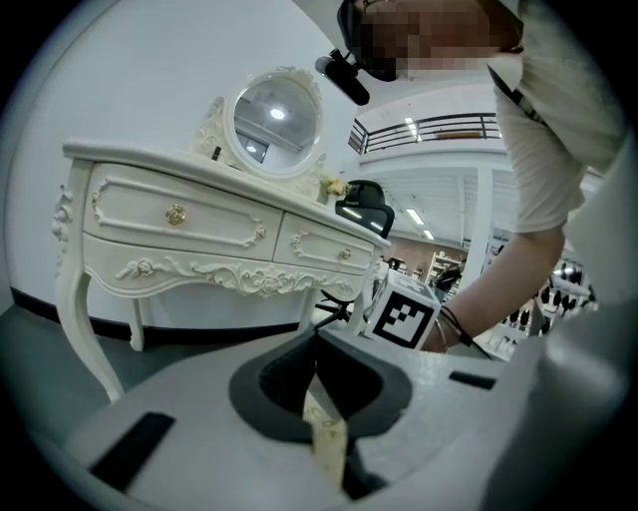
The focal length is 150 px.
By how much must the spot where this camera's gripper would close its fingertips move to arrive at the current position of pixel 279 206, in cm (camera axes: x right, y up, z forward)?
(-9.0, 15.5, 18.7)

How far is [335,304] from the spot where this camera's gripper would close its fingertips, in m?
1.307

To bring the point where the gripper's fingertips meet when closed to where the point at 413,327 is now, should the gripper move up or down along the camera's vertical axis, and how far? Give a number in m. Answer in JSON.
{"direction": "down", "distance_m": 0.023}

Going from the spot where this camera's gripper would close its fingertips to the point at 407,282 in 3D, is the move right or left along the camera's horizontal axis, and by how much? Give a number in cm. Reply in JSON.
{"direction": "right", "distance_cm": 9.5}

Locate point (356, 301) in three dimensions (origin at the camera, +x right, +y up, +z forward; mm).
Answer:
(161, -204, 630)

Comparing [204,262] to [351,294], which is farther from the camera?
[351,294]

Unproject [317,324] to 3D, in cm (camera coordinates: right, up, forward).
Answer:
(-1.5, -52.1, 106.2)

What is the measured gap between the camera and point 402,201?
4.174 m

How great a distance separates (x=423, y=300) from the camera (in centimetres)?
13.3

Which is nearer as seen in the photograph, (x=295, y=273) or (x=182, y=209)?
(x=182, y=209)

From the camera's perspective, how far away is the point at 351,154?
3.063 metres

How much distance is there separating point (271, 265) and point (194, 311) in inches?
23.35

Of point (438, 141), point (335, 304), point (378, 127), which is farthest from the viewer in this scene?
point (378, 127)

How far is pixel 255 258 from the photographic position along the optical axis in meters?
0.309

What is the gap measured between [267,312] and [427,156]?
10.421ft

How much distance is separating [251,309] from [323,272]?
1.860 ft

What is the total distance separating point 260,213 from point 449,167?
2876mm

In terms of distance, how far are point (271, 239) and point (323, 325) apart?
3.149 ft

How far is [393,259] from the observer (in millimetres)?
1069

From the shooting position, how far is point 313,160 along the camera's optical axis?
73.7cm

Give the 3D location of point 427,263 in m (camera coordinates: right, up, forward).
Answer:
(4.361, -0.358, 5.339)

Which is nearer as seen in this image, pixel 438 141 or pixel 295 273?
pixel 295 273

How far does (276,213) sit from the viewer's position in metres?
0.308

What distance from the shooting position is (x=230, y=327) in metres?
0.698

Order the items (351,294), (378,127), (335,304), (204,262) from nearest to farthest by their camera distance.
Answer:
(204,262), (351,294), (335,304), (378,127)

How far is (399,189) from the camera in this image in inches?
143.37

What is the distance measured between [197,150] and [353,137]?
3.845 m
